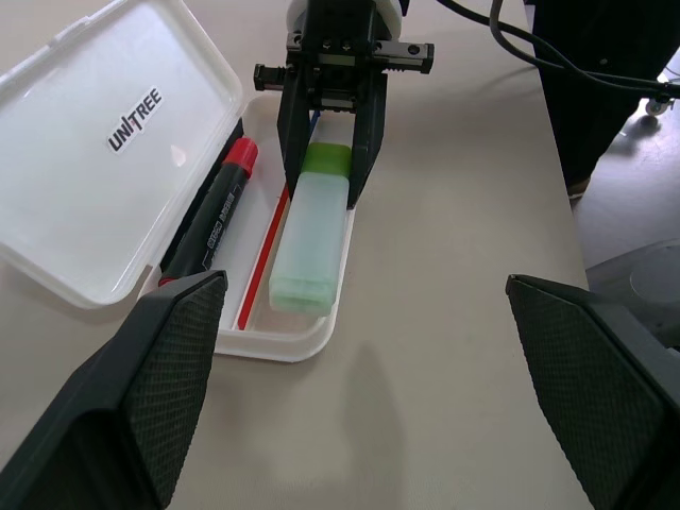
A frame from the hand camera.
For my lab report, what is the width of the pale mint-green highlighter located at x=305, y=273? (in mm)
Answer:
28mm
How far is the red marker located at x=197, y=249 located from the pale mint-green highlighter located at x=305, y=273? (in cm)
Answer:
6.8cm
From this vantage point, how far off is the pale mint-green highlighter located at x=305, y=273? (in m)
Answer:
0.179m
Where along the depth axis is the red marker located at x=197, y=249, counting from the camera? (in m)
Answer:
0.213m
